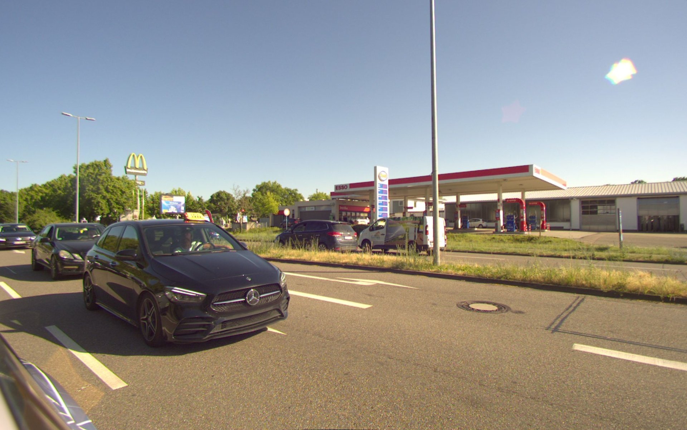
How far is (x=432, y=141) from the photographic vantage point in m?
9.87

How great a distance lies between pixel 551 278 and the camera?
7.63 m

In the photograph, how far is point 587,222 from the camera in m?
47.6

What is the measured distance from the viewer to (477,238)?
99.9 feet

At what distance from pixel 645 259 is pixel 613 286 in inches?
493

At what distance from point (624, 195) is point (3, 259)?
58.4 meters

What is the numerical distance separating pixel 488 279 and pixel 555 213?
163 feet

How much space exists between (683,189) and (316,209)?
47145 mm

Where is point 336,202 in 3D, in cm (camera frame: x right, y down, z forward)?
(-25, -166, 5473)

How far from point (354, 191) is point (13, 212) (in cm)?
5014

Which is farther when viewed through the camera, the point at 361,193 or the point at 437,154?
the point at 361,193

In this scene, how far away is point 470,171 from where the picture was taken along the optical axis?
113 ft

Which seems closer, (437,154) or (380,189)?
(437,154)

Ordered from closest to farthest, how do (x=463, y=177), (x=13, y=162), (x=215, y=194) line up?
(x=463, y=177)
(x=13, y=162)
(x=215, y=194)

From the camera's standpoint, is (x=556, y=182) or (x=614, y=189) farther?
(x=614, y=189)

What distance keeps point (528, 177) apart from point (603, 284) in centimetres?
2916

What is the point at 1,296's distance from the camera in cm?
734

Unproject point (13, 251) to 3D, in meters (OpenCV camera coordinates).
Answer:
(-18.21, 2.06, 20.01)

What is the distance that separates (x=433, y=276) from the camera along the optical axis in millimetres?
9068

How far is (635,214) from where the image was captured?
44.2m

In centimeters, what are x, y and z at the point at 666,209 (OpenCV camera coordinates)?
(3919, -48, 4255)

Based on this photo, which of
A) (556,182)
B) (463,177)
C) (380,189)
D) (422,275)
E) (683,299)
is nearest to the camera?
(683,299)

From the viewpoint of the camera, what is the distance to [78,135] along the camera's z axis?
30210mm
